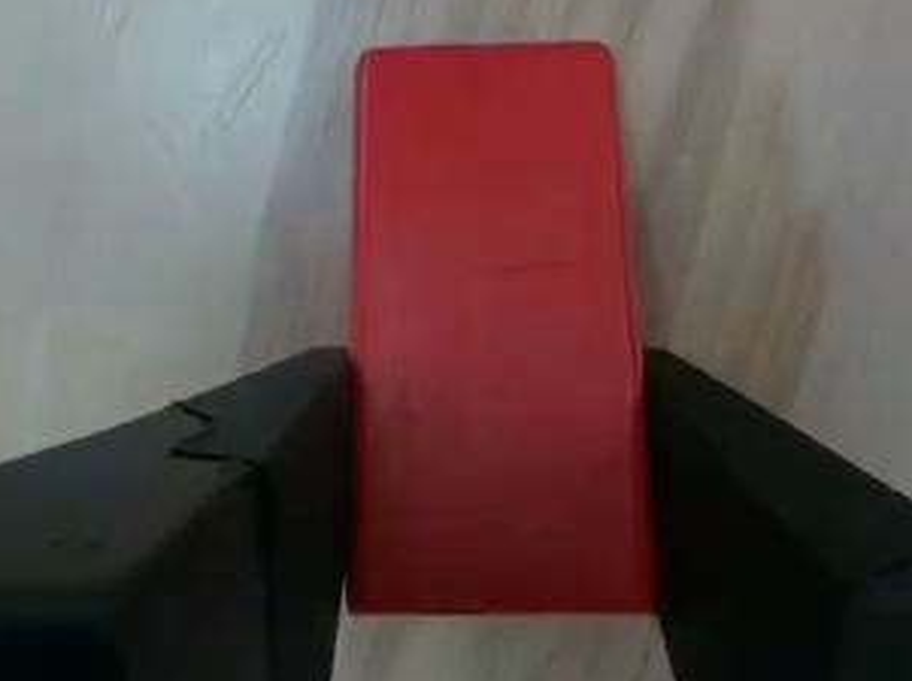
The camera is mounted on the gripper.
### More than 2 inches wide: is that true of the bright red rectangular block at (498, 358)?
No.

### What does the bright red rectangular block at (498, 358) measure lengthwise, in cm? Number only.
5.5

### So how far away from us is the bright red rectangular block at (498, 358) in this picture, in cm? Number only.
9.3

